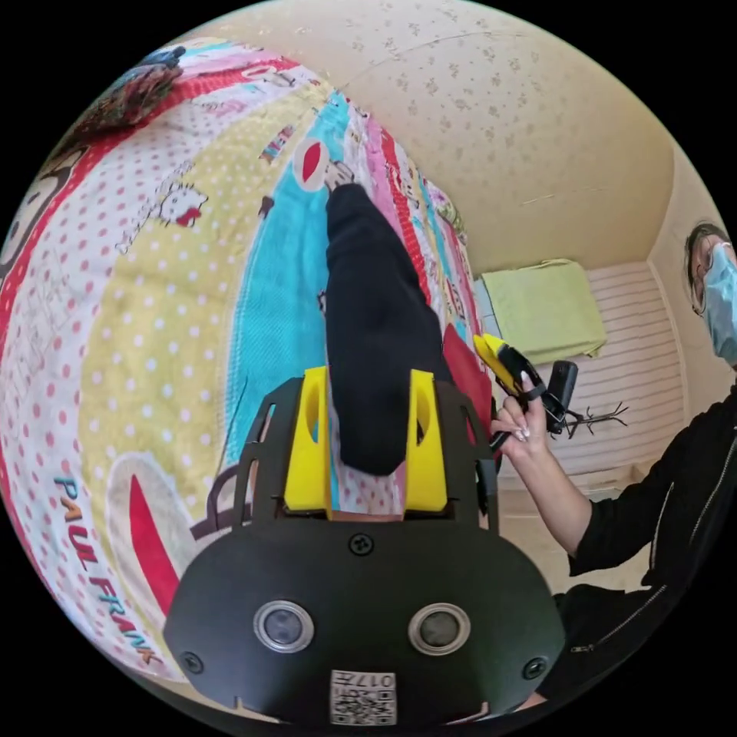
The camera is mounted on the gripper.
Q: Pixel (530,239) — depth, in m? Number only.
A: 1.386
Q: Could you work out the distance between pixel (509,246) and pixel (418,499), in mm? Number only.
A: 2281
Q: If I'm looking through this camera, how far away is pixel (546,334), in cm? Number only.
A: 164.7
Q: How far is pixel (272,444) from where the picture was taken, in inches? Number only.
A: 3.1
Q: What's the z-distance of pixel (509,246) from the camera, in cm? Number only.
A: 151.9
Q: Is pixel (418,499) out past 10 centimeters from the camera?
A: No.
